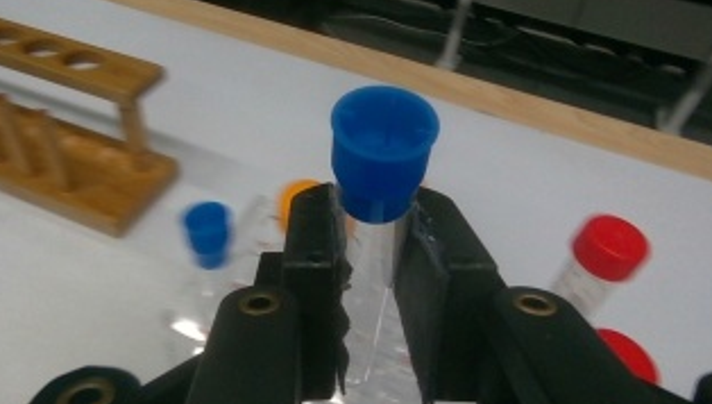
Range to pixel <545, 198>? 37.5 centimeters
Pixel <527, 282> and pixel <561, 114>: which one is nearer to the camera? Pixel <527, 282>
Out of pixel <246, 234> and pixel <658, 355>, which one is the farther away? Pixel <658, 355>
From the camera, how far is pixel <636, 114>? 172.2 centimeters
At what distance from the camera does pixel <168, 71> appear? 43.7 centimeters
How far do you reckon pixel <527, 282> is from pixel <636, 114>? 167.2 centimeters
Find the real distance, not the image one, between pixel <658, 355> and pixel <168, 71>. 42.3 centimeters
